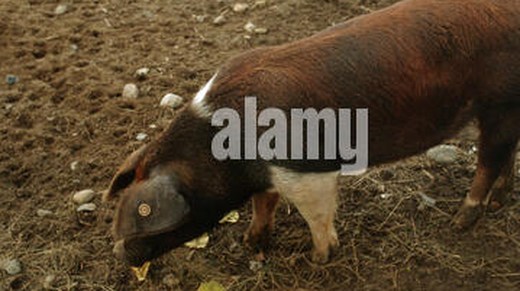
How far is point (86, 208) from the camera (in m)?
3.318
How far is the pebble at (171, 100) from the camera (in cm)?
413.7
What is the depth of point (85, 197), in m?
3.377
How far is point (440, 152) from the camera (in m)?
3.785
